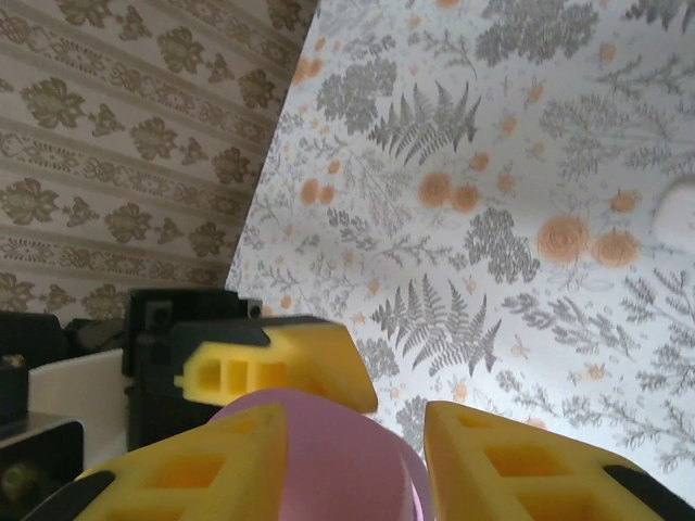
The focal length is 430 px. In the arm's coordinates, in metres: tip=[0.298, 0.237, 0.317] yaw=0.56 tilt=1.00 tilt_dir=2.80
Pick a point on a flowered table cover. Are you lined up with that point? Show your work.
Flowered table cover: at (474, 160)
Spot straight below the gripper: (643, 387)
Offset right in the picture ≈ -0.108 m
Offset up in the picture ≈ 0.225 m
Picture right, in the arm's axes = (cos(yaw), sin(yaw)) = (cos(0.56), sin(0.56)) = (0.847, 0.531)
Picture up, in the arm's axes = (-sin(yaw), cos(yaw)) = (-0.531, 0.847)
Move = offset right · picture right + offset up · picture up = -0.108 · (0.847, 0.531) + 0.225 · (-0.531, 0.847) = (-0.211, 0.133) m
New position = tip + move = (0.298, 0.237) + (-0.211, 0.133) = (0.087, 0.370) m
Distance to move = √((-0.211)² + 0.133²) = 0.249 m
Lined up (within 0.02 m)? 0.249 ≥ 0.02, so no
